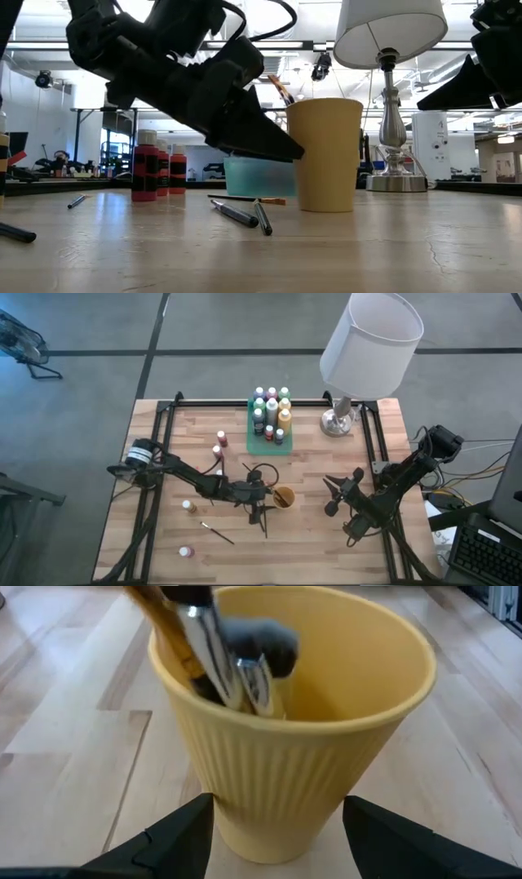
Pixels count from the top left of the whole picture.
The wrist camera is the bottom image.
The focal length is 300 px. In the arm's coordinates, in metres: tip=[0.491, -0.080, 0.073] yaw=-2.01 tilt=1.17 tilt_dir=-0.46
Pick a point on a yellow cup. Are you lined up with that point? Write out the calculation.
Yellow cup: pixel (292, 724)
Going straight down, the gripper lands at: (274, 837)
Offset right in the image ≈ -0.004 m
Offset up in the image ≈ -0.014 m (measured in the arm's xy plane; from this camera angle, the point appears above the landing spot)
Image right, in the arm's axes = (cos(yaw), sin(yaw)) = (cos(-2.01), sin(-2.01)) = (-0.425, -0.905)
Image up, in the arm's axes = (-sin(yaw), cos(yaw)) = (0.905, -0.425)
Move = offset right · image right + offset up · image up = -0.004 · (-0.425, -0.905) + (-0.014) · (0.905, -0.425) = (-0.011, 0.010) m
New position = tip + move = (0.491, -0.080) + (-0.011, 0.010) = (0.480, -0.070) m
Length of the move = √((-0.011)² + 0.010²) = 0.015 m
Lined up (within 0.02 m)? 0.015 < 0.02, so yes
